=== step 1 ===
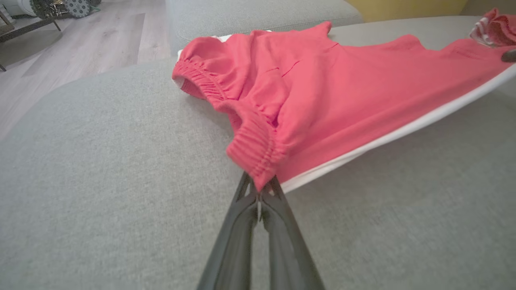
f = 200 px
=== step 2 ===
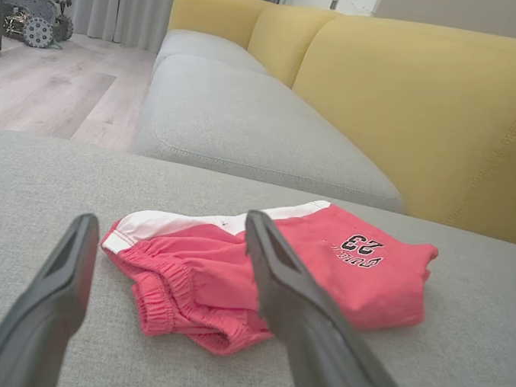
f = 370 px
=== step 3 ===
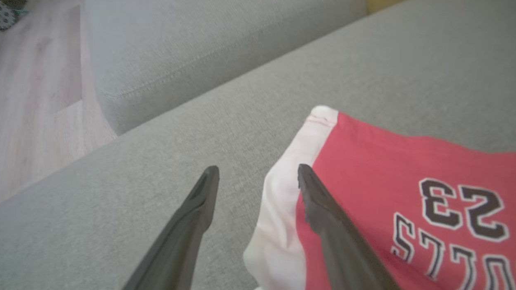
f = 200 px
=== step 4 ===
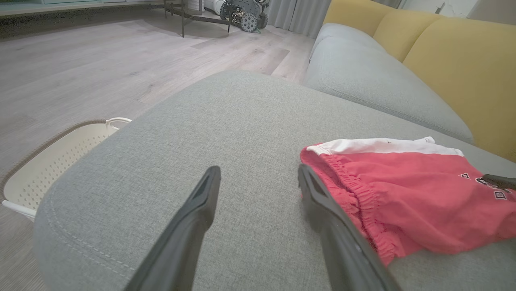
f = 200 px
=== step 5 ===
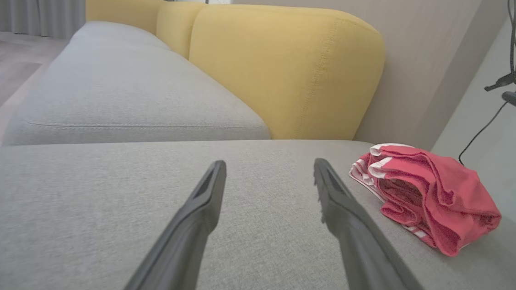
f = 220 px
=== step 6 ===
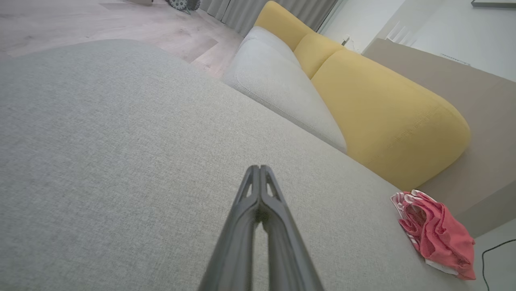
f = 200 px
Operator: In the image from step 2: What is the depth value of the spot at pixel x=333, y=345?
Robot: 7.0cm
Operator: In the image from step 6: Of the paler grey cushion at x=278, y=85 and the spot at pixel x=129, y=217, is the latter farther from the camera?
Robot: Nope
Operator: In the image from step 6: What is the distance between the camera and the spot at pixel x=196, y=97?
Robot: 34.2cm
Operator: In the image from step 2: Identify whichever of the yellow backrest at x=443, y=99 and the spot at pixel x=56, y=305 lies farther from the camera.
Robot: The yellow backrest at x=443, y=99
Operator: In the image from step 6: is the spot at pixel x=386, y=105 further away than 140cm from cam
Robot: Nope
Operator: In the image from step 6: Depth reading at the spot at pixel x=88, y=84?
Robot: 24.1cm
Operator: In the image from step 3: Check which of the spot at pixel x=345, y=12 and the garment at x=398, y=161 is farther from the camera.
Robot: The spot at pixel x=345, y=12
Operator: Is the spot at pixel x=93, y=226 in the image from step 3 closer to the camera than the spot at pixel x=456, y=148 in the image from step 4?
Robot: Yep
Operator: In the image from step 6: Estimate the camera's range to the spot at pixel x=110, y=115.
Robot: 22.4cm
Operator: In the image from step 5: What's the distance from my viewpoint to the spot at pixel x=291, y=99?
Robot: 64.6cm
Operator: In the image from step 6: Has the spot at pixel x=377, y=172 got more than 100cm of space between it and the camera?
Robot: Nope
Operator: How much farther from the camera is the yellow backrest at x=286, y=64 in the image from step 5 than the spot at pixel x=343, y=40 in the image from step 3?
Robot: 40.8cm
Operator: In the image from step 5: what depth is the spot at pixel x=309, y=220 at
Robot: 23.8cm
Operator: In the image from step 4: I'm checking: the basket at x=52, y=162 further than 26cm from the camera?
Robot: Yep
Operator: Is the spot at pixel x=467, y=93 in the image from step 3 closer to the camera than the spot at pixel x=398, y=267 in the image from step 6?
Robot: Yep
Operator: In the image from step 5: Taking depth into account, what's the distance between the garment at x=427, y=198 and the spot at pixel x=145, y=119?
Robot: 50.0cm
